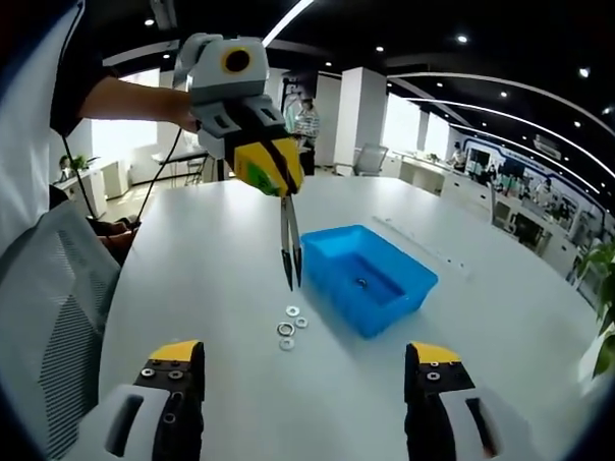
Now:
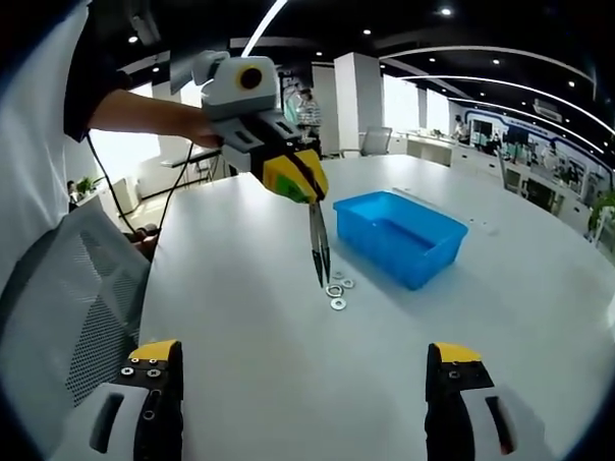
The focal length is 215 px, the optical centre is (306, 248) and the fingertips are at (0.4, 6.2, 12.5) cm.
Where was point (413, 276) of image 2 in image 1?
[369, 324]
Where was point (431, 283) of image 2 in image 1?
[388, 331]
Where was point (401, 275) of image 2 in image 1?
[356, 322]
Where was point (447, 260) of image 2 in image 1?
[410, 308]
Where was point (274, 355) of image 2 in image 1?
[219, 383]
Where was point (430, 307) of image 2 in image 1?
[381, 358]
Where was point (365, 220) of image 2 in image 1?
[331, 257]
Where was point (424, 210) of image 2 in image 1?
[396, 252]
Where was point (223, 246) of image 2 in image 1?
[198, 252]
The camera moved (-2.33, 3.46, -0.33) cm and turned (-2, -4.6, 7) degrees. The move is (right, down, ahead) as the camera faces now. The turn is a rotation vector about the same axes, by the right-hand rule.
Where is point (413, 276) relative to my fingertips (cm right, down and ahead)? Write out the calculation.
Match in image 1: (369, 324)
Lens distortion: too large to triangulate
Depth by eye: about 21.0 cm
Right of the camera: about 11.5 cm
Down from the camera: about 2.9 cm
Offset = (right, down, depth) - fingertips = (11.5, 2.9, 21.0) - (0.4, 6.2, 12.5) = (11.1, -3.3, 8.5) cm
Between the fingers? no
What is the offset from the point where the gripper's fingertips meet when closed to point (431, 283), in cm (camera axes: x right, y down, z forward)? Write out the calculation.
Match in image 1: (388, 331)
Lens distortion: too large to triangulate
Depth by eye: about 22.5 cm
Right of the camera: about 14.9 cm
Down from the camera: about 4.1 cm
Offset = (right, down, depth) - fingertips = (14.9, 4.1, 22.5) - (0.4, 6.2, 12.5) = (14.5, -2.1, 10.0) cm
Between the fingers? no
